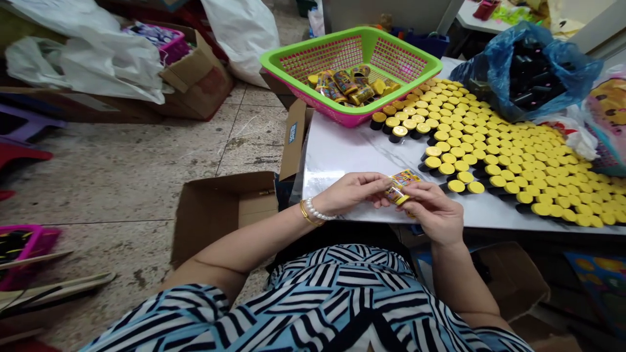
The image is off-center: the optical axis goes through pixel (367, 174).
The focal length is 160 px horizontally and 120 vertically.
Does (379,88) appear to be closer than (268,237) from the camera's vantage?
No

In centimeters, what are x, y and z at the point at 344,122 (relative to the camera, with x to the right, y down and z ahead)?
(-5.2, -15.6, 35.5)

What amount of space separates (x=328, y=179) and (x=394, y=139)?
0.645ft

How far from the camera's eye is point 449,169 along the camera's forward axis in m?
0.318

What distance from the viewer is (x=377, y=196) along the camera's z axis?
26.6cm

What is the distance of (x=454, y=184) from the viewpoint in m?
0.312

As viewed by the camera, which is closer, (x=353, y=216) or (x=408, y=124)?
(x=353, y=216)

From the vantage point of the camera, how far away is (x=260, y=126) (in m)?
1.139

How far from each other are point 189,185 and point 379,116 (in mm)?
869

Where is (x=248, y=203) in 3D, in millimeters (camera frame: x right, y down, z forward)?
(-701, 224, 930)

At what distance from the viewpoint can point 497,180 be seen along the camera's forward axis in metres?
0.332

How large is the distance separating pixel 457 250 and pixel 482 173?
24.9 centimetres

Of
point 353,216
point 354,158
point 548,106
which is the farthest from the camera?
point 548,106

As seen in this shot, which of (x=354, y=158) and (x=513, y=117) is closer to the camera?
(x=354, y=158)

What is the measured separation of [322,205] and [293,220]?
0.173 ft

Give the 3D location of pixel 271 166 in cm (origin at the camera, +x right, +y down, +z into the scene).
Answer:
(-62.7, -7.1, 103.8)

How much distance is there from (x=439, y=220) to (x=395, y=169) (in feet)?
0.534

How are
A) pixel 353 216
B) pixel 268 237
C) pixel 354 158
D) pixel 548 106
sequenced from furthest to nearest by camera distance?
pixel 548 106, pixel 354 158, pixel 353 216, pixel 268 237

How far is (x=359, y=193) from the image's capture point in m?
0.222

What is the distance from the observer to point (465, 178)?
321 millimetres

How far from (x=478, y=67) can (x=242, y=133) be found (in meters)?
1.364

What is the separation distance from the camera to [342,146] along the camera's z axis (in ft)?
1.143

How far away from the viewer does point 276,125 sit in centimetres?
115.0
